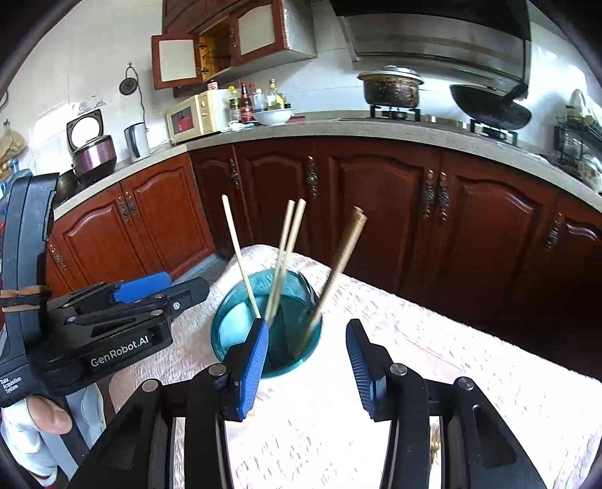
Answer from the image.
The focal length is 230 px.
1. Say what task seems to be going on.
The gripper seems to be handling the chopsticks or the teal cup that holds them.
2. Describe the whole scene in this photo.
A wide-angle view of a kitchen shows two black gripper jaws with blue pads on either side of a teal cup holding several chopsticks or thin sticks. The cup stands on a pale patterned surface. Behind it, dark reddish wooden cabinets run under a curved counter with a pot, a wok, a rice cooker, a microwave and bottles.
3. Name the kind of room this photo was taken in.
It was taken in a kitchen.
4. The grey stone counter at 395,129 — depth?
approximately 51.7 centimetres
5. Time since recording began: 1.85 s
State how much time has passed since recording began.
1.85 s have passed since recording began.
